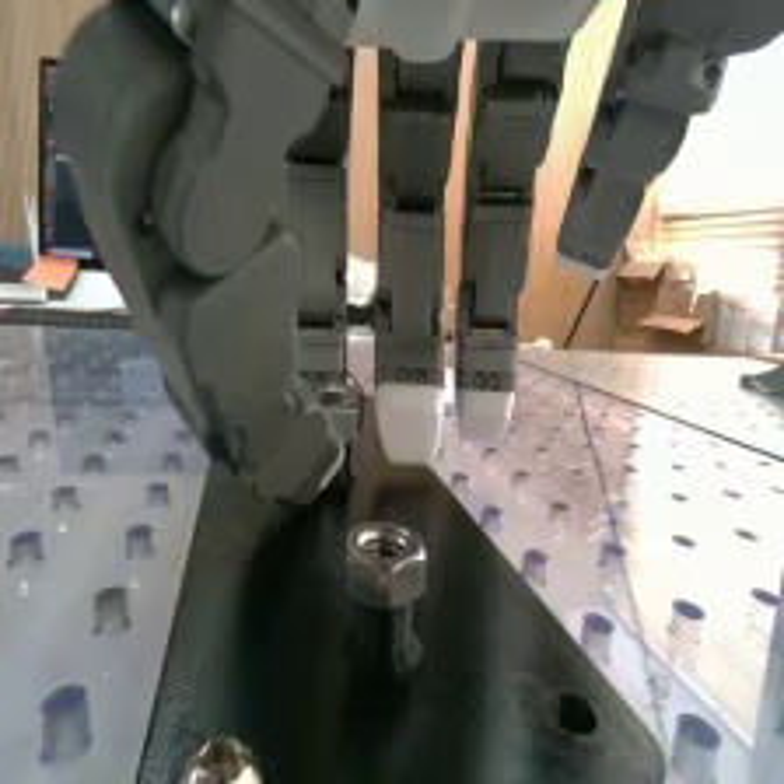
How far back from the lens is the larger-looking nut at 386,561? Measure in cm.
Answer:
7 cm
